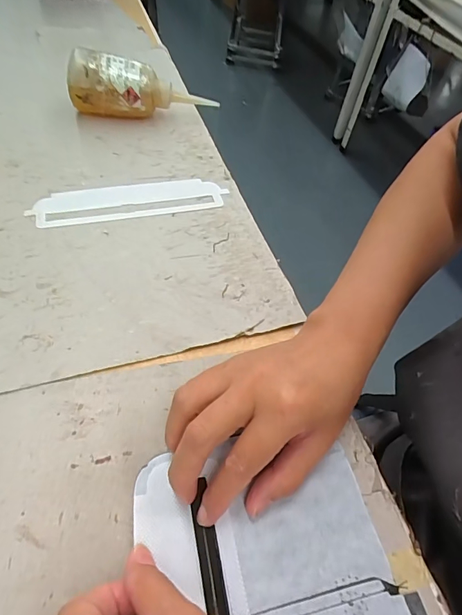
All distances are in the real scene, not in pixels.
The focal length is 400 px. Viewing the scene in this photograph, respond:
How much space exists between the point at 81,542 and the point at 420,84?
1.608 m

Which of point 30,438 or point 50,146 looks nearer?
point 30,438

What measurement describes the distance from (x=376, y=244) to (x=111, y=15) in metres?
0.662

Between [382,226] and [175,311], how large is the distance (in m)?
0.178

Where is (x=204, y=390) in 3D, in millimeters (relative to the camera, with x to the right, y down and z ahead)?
(-15, 47, 225)

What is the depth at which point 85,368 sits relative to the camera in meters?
0.276

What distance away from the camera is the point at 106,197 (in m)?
0.395

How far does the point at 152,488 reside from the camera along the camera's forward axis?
233 mm

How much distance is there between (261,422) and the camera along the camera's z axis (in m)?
0.214

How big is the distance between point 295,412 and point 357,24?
84.16 inches

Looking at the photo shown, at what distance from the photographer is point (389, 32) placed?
136.9 cm

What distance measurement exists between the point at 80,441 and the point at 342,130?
185.2cm

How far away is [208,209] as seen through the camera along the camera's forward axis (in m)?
0.395

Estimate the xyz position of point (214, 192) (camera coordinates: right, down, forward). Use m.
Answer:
(-0.017, -0.118, 0.409)

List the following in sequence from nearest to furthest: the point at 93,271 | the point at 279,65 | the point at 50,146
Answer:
the point at 93,271 < the point at 50,146 < the point at 279,65

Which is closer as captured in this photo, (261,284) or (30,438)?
(30,438)

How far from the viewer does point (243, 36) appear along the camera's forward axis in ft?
6.593

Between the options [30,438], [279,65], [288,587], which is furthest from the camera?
[279,65]

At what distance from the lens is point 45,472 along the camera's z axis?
0.238 metres

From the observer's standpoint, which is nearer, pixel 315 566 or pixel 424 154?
pixel 315 566

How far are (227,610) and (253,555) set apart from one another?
2.8 cm

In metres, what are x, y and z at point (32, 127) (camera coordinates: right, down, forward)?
(-0.225, -0.204, 0.452)

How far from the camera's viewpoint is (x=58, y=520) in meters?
0.223
